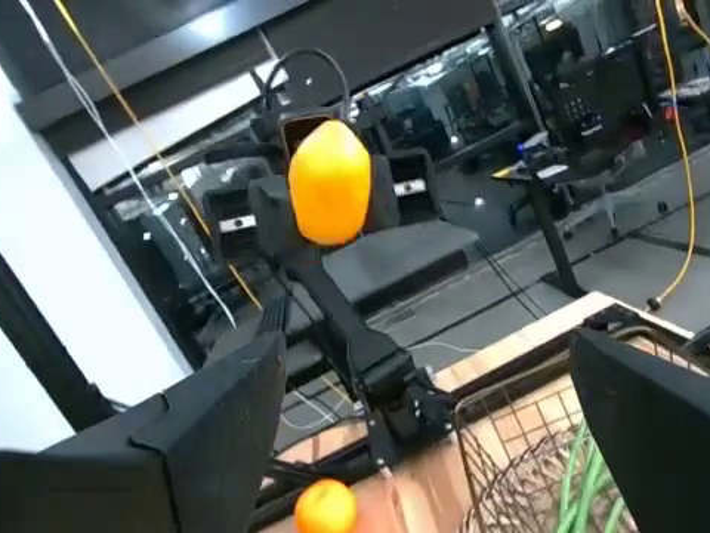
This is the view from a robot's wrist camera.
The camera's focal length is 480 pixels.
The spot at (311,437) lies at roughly 0.86 metres from the camera.
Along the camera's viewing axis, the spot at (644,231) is 2.89 metres out.
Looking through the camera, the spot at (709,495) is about 0.06 metres away.
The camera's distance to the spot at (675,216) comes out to 2.86 metres.
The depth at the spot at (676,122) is 2.04 metres.
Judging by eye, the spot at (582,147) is 2.10 metres from the camera.
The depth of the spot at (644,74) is 2.04 metres.
